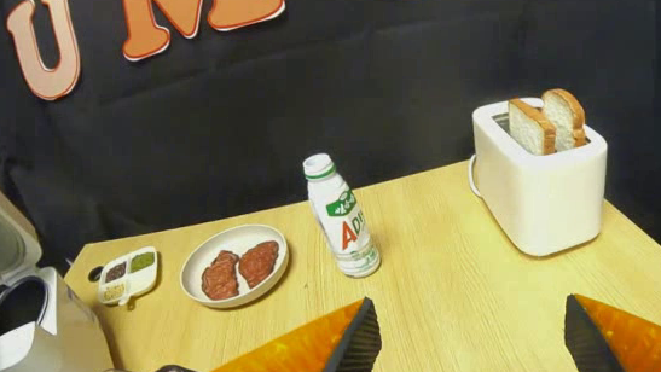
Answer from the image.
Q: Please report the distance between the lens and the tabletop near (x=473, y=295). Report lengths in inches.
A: 17.0 in
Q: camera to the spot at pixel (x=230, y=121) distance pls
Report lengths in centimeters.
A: 78.3 cm
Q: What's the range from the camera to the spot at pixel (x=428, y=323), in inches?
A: 16.7 in
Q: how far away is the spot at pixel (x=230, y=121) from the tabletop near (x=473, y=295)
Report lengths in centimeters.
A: 59.2 cm
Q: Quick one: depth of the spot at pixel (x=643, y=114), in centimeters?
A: 68.7 cm
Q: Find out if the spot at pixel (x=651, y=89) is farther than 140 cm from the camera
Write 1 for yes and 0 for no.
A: 0
